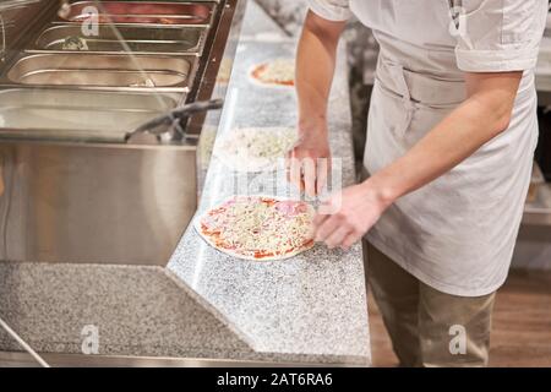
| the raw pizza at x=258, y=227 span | 0.3 m. |
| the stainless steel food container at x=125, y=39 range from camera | 3.1 m. |
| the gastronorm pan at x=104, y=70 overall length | 0.5 m. |
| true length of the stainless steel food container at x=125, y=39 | 0.5 m. |
